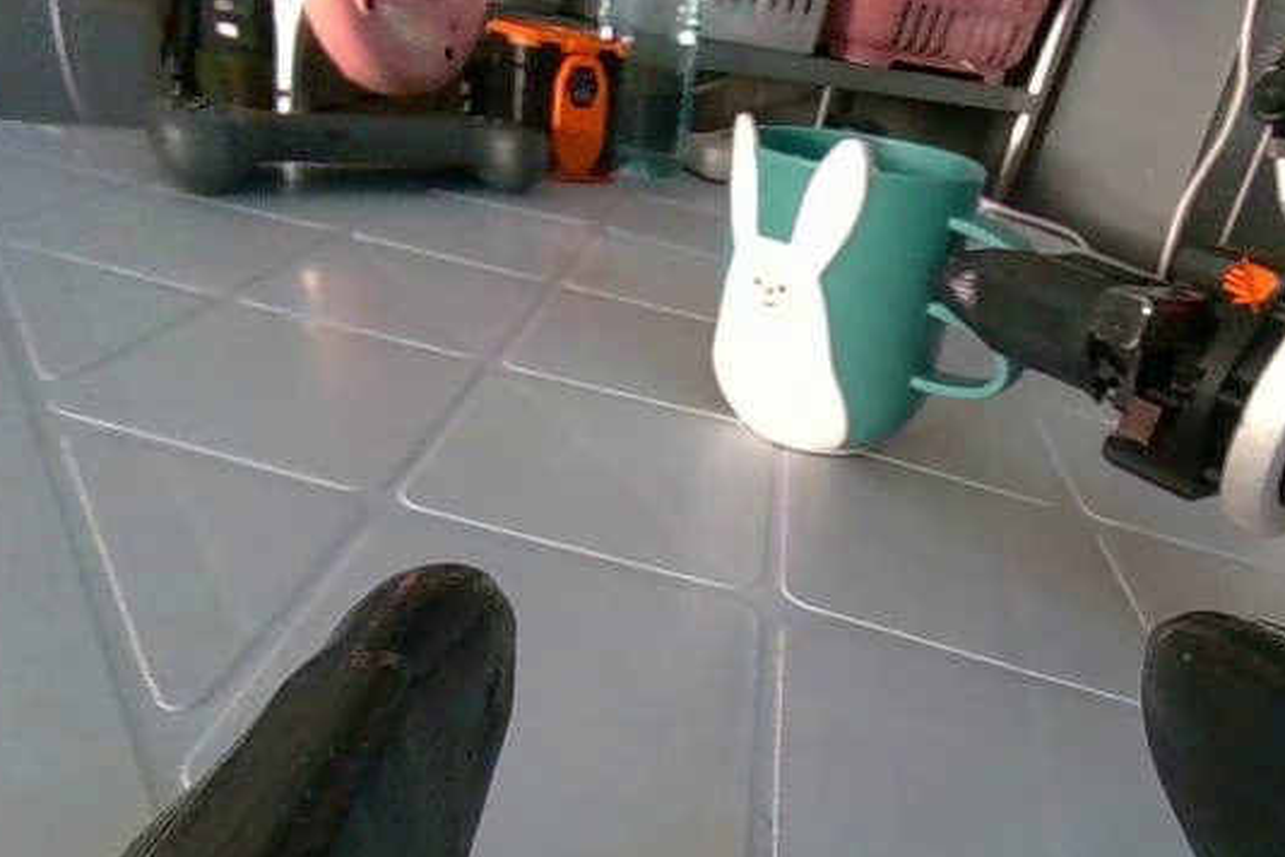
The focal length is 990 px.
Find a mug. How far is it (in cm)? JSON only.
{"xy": [838, 285], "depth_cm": 30.1}
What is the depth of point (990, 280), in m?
0.279
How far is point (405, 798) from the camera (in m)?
0.072
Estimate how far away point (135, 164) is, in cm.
49.1
